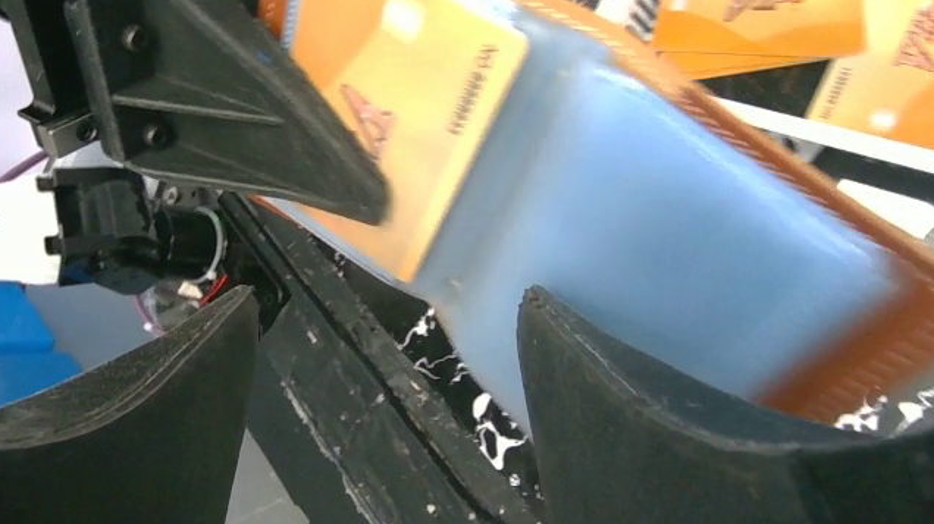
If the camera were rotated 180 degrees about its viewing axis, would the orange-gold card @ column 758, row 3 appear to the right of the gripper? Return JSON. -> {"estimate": "no"}
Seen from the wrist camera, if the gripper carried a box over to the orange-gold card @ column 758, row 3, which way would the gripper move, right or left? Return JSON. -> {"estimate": "right"}
